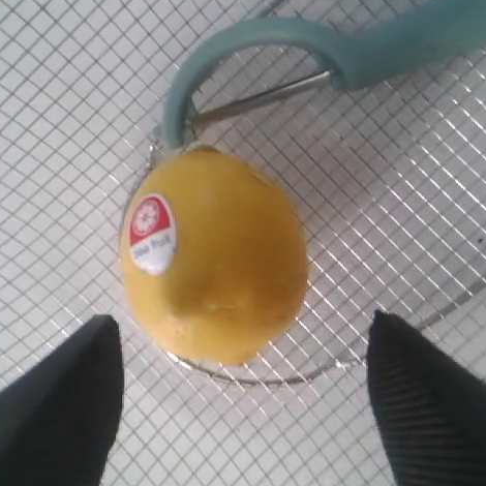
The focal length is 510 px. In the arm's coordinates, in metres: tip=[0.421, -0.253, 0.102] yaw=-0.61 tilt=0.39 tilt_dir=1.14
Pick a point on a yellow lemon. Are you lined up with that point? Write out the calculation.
Yellow lemon: pixel (214, 255)
Where the gripper would land: (249, 334)
Gap right in the image ≈ -0.009 m
Gap up in the image ≈ 0.022 m
Image right, in the arm's axes = (cos(yaw), sin(yaw)) = (cos(-0.61), sin(-0.61)) = (0.820, -0.573)
Image up, in the arm's axes = (-sin(yaw), cos(yaw)) = (0.573, 0.820)
Move = gap right × image right + gap up × image up = -0.009 × (0.820, -0.573) + 0.022 × (0.573, 0.820) = (0.005, 0.023) m
Goal = tip + move = (0.421, -0.253) + (0.005, 0.023) = (0.426, -0.230) m
Length of the move = √(0.005² + 0.023²) = 0.024 m
Lined up (within 0.02 m)? 0.024 ≥ 0.02, so no
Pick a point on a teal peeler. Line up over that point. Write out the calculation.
Teal peeler: pixel (395, 41)
Where the gripper would land: (249, 334)
Gap right in the image ≈ 0.045 m
Gap up in the image ≈ 0.090 m
Image right, in the arm's axes = (cos(yaw), sin(yaw)) = (cos(-0.61), sin(-0.61)) = (0.820, -0.573)
Image up, in the arm's axes = (-sin(yaw), cos(yaw)) = (0.573, 0.820)
Move = gap right × image right + gap up × image up = 0.045 × (0.820, -0.573) + 0.090 × (0.573, 0.820) = (0.088, 0.048) m
Goal = tip + move = (0.421, -0.253) + (0.088, 0.048) = (0.509, -0.205) m
Length of the move = √(0.088² + 0.048²) = 0.100 m
Lined up already (within 0.02 m)? 0.100 ≥ 0.02, so no
